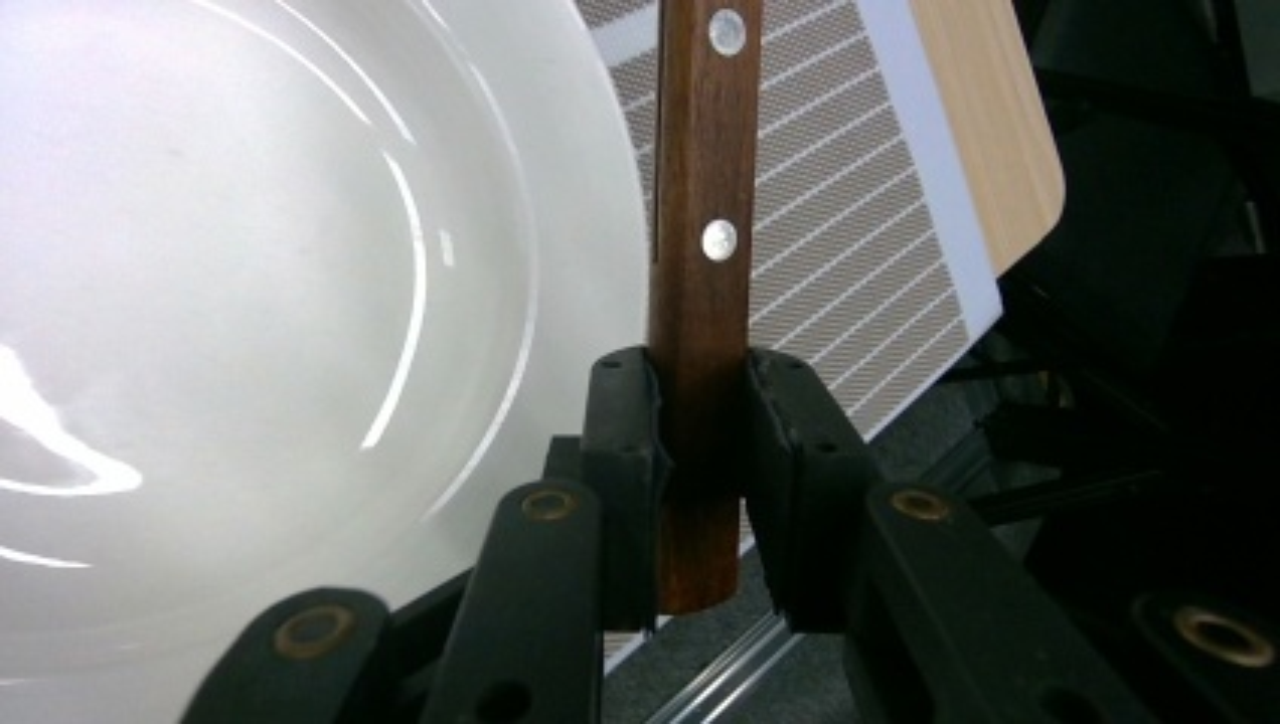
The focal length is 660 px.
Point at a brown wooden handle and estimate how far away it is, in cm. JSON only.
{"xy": [707, 76], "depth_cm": 8.7}
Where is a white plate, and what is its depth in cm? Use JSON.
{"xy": [321, 218], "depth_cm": 15.0}
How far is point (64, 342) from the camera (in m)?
0.132
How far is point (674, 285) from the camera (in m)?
0.090
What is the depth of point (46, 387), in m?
0.131
